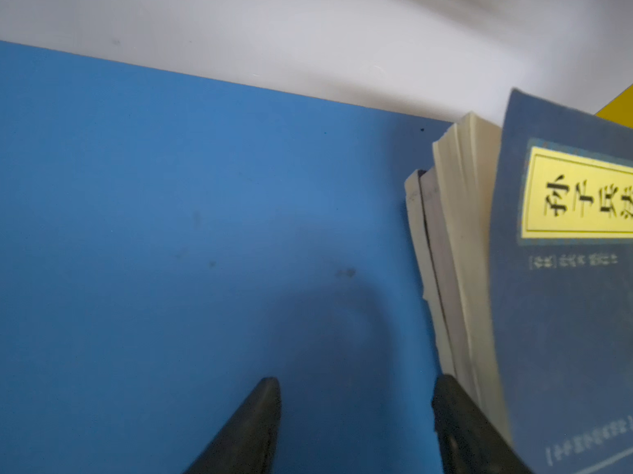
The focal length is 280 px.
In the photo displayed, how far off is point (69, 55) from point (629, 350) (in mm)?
276

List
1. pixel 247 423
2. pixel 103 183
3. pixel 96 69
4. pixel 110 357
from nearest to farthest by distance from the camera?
pixel 247 423 < pixel 110 357 < pixel 103 183 < pixel 96 69

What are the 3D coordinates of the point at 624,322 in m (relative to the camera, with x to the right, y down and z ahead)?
(0.130, 0.034, 0.100)

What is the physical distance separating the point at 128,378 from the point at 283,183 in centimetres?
9.0

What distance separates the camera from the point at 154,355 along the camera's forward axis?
0.334 feet

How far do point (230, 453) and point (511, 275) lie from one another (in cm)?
9.4

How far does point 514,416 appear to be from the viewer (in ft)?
0.270

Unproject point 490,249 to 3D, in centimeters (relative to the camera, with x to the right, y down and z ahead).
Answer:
(5.8, 0.4, 8.5)

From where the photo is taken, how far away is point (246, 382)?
103 mm

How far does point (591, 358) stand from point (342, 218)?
0.115m

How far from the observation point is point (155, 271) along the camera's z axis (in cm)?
11.3

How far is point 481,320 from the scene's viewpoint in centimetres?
8.9

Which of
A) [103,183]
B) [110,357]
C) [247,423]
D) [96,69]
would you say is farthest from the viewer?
[96,69]

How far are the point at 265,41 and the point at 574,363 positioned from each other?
195mm

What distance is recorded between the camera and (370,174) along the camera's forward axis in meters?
0.152

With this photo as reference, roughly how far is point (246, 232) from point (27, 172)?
8.0 cm

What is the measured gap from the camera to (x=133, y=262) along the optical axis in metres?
0.113

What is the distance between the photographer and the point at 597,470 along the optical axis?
8.8 cm

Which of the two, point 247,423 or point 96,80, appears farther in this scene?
point 96,80

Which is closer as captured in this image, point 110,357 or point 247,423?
point 247,423

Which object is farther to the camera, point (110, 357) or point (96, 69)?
point (96, 69)

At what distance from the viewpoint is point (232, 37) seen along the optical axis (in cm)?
14.8

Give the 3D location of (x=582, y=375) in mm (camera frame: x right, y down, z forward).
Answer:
(100, 49, 91)
